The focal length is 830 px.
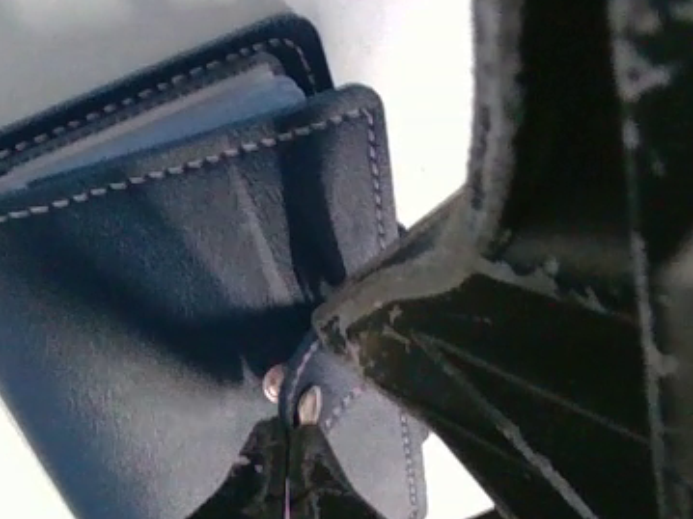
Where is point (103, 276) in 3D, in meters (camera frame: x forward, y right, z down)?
(0.130, -0.039, 0.003)

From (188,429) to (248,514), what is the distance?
0.055 meters

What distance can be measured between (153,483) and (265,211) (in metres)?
0.056

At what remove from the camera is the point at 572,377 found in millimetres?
94

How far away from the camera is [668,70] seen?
38mm

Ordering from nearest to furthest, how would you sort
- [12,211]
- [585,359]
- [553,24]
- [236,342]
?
[553,24] → [585,359] → [12,211] → [236,342]

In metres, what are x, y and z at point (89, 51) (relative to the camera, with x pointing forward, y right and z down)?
(0.131, -0.040, -0.033)

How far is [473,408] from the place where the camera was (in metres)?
0.117

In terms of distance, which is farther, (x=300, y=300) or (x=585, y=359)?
(x=300, y=300)

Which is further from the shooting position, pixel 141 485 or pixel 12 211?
pixel 141 485

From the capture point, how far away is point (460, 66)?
0.154 meters

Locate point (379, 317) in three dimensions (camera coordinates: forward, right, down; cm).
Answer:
(12.1, 0.5, 0.9)

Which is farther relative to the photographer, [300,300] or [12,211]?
[300,300]

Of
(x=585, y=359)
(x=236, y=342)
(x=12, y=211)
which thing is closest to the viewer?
(x=585, y=359)

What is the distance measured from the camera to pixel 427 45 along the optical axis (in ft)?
0.493

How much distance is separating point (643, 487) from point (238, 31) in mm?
92

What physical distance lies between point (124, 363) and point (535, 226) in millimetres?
93

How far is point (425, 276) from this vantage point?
0.094 m

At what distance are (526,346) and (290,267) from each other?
0.055 m

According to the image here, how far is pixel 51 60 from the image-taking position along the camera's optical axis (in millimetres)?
130

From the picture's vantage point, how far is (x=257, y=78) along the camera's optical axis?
13.9 centimetres

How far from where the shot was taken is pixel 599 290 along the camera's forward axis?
0.204ft
